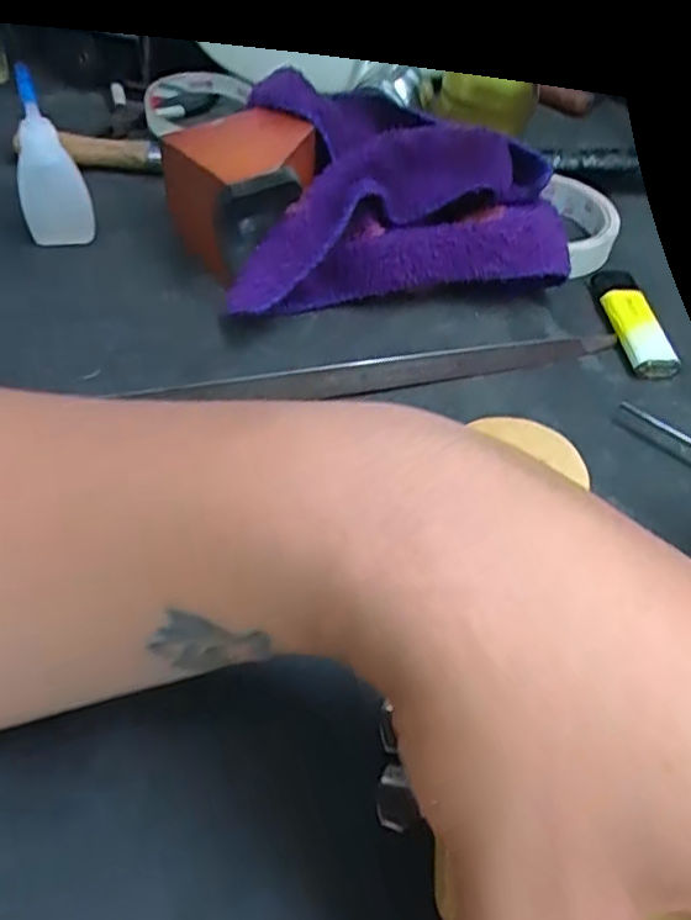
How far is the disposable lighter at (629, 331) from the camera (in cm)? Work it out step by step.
Edges: (604, 270), (663, 378)
Physical size ≈ 6.3 cm
Size in pixels = √((663 - 604)² + (378 - 270)²) = 123 px
Focal length ≈ 690 px
Depth = focal length · physical size / size in pixels = 690 · 6.3 / 123 = 35.3 cm
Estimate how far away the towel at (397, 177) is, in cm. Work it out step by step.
Edges: (241, 268), (570, 268)
Physical size ≈ 17.0 cm
Size in pixels = 570 - 241 = 329 px
Depth = focal length · physical size / size in pixels = 690 · 17.0 / 329 = 35.7 cm
